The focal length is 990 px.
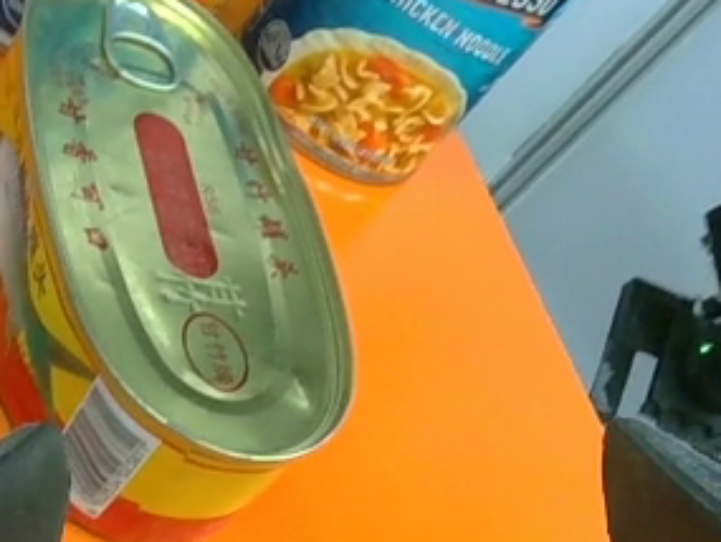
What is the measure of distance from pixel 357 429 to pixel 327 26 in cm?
12.9

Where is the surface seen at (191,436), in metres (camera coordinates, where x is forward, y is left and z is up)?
(0.177, 0.031, -0.030)

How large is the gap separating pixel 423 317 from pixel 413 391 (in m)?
0.034

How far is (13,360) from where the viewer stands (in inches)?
7.82

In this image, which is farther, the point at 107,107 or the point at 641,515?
the point at 107,107

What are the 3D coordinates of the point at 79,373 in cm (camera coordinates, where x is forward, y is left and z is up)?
(18.4, 5.3, -1.9)

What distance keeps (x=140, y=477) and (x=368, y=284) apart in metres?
0.143

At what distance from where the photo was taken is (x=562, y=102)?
1101mm

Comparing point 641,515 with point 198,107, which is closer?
point 641,515

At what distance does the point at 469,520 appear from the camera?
0.276m

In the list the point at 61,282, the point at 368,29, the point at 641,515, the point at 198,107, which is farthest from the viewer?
the point at 368,29

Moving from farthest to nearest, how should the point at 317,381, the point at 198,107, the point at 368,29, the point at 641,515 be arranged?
the point at 368,29, the point at 198,107, the point at 317,381, the point at 641,515

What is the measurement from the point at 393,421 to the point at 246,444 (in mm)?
101

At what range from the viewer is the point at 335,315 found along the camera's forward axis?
0.735 feet

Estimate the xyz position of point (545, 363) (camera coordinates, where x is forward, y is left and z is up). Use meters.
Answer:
(0.349, -0.065, -0.033)

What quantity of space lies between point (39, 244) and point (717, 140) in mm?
908

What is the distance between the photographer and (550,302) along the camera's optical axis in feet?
3.670

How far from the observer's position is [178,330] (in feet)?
0.647

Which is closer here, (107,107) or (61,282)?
(61,282)

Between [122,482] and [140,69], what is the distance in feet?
0.350

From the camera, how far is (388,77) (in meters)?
0.317

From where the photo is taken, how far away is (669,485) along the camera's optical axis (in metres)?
0.117

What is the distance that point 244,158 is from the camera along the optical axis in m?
0.246
